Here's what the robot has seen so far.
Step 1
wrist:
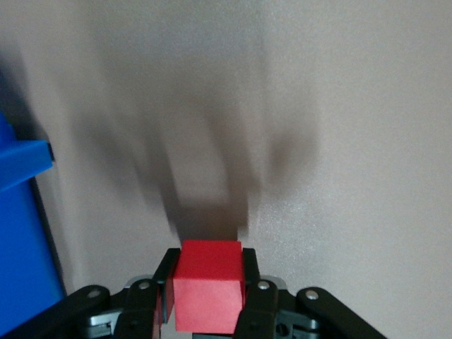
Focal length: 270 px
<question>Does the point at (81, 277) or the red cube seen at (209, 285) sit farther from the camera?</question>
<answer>The farther one is the point at (81, 277).</answer>
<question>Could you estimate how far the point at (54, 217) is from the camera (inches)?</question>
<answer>The depth is 7.7 inches.</answer>
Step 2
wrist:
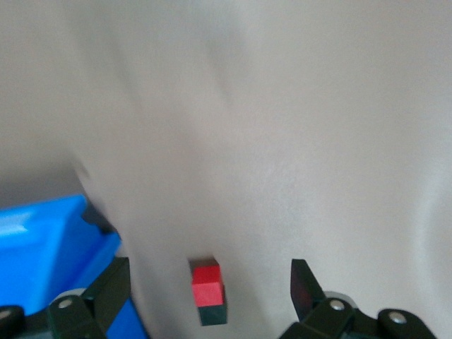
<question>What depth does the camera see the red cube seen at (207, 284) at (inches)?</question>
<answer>It's 12.4 inches away.</answer>
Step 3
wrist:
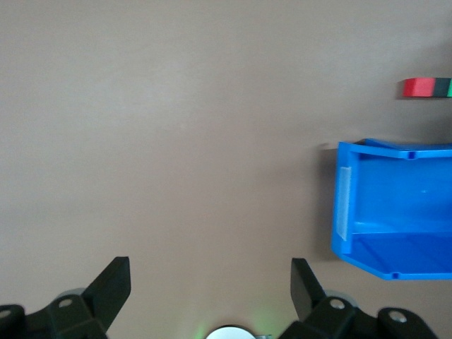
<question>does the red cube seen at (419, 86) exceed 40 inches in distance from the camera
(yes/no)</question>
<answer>no</answer>
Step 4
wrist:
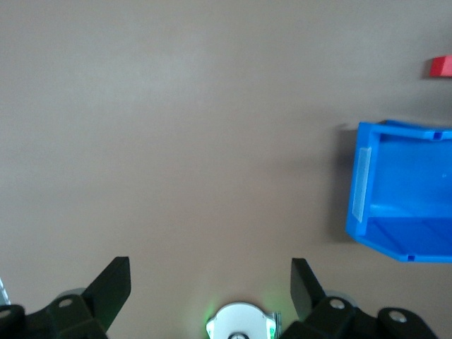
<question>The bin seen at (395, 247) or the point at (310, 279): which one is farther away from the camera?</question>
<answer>The more distant is the bin seen at (395, 247).</answer>
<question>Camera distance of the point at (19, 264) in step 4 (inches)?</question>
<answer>Around 28.8 inches.</answer>
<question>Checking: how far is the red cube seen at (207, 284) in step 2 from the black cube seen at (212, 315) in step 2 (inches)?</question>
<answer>Around 1.8 inches, point to point.</answer>
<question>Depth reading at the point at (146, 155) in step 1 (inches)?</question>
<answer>That's 6.7 inches.</answer>
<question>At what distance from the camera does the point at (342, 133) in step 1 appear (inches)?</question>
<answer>Somewhere near 6.0 inches.</answer>
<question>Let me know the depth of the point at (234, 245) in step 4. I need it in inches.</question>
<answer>Somewhere near 26.4 inches.</answer>
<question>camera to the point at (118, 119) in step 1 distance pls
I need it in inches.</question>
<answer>6.5 inches from the camera.</answer>
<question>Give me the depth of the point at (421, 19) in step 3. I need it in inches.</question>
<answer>20.5 inches or so.</answer>
